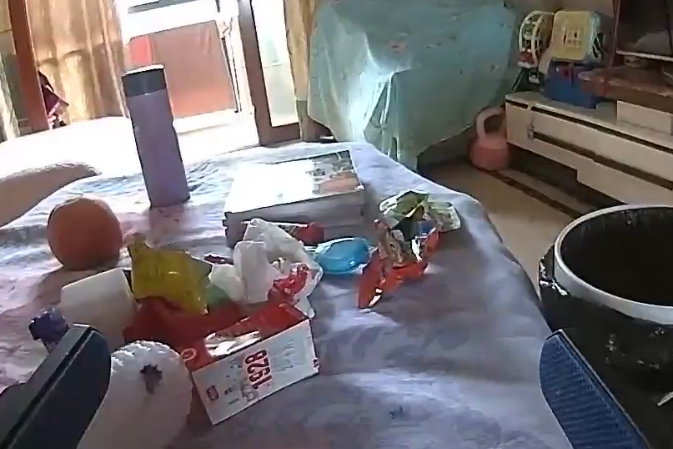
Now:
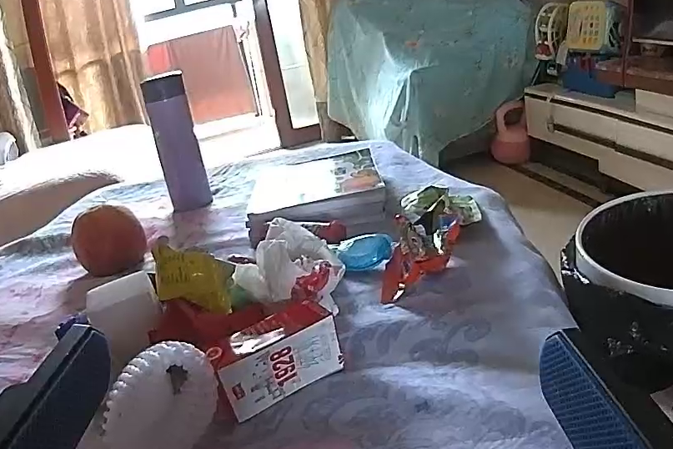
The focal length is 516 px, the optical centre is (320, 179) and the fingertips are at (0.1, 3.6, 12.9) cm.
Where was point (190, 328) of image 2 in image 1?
[165, 327]
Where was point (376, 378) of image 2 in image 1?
[351, 383]
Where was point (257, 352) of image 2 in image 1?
[232, 354]
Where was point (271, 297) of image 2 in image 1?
[247, 298]
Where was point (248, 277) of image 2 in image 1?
[224, 277]
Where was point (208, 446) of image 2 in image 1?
[180, 447]
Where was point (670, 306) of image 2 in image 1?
[648, 321]
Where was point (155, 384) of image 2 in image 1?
[129, 384]
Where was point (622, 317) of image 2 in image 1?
[600, 330]
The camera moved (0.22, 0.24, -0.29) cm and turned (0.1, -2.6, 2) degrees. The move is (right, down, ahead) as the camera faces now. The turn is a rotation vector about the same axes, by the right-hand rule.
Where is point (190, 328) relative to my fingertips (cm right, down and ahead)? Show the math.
Match in image 1: (165, 327)
Lens distortion: small
With the camera's turn undone = (165, 327) rotated by (-0.1, 2.6, -2) degrees = (195, 331)
Disparity in x = 195 − 190 = 5 px, too small to triangulate
Estimated depth ≈ 31.5 cm
Right of the camera ≈ -8.4 cm
Down from the camera ≈ 9.6 cm
From the fingertips = (right, down, depth) − fingertips = (-8.4, 9.6, 31.5) − (0.1, 3.6, 12.9) = (-8.5, 6.0, 18.6) cm
If I closed now, would that point be between the fingertips? no
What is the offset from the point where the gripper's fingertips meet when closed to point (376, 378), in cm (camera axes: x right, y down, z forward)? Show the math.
Match in image 1: (351, 383)
Lens distortion: small
With the camera's turn undone = (351, 383) rotated by (-0.1, 2.6, -2) degrees = (382, 383)
Disparity in x = 382 − 376 = 6 px, too small to triangulate
Estimated depth ≈ 30.2 cm
Right of the camera ≈ 3.5 cm
Down from the camera ≈ 12.4 cm
From the fingertips = (right, down, depth) − fingertips = (3.5, 12.4, 30.2) − (0.1, 3.6, 12.9) = (3.4, 8.8, 17.3) cm
If I closed now, would that point be between the fingertips? no
